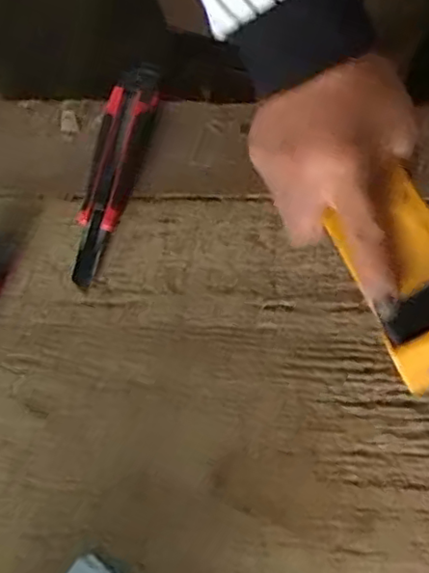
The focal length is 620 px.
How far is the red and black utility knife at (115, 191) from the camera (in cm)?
50.8
